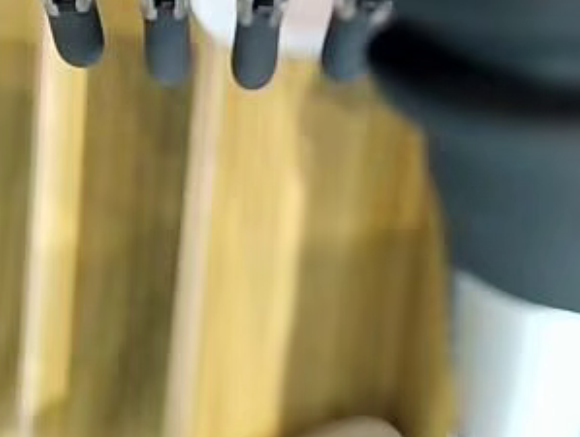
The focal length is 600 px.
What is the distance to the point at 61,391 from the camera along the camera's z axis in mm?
453

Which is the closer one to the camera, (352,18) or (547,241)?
(547,241)

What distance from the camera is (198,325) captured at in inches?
12.75

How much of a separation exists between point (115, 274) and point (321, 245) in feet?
0.568

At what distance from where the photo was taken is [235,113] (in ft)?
1.025

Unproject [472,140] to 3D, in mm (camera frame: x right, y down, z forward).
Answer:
(19, -8, 64)

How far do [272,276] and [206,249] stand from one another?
5.6 cm

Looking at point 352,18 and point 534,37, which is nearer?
point 534,37

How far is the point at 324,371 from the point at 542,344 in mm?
329

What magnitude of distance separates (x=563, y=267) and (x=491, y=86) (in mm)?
26

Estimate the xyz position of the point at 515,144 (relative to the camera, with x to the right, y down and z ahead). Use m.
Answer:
(0.022, -0.008, 0.061)

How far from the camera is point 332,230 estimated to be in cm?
39.5

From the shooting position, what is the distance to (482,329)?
0.092 m

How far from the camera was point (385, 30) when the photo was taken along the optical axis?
7.1 cm

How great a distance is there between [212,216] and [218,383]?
9.4 cm

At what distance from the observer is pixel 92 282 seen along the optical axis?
44.9cm

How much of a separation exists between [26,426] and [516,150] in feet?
1.541

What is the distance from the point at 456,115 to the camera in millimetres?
63

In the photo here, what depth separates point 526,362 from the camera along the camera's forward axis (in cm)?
9.3

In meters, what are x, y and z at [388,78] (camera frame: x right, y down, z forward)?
(0.011, -0.016, 0.070)
